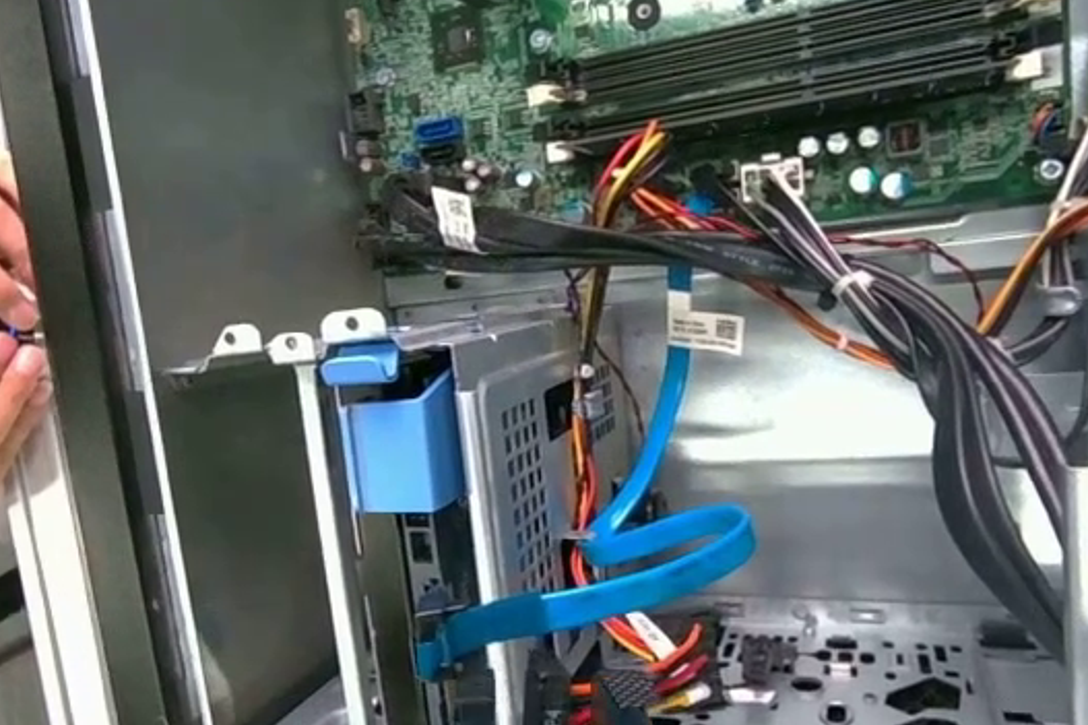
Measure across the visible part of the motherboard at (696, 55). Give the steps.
True span ~ 24.4 cm
Edges: (356, 55), (1064, 55)
Apparent span = 1064 - 356 = 708 px
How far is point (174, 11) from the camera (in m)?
0.229
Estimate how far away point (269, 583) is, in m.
0.259
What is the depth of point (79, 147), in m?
0.196
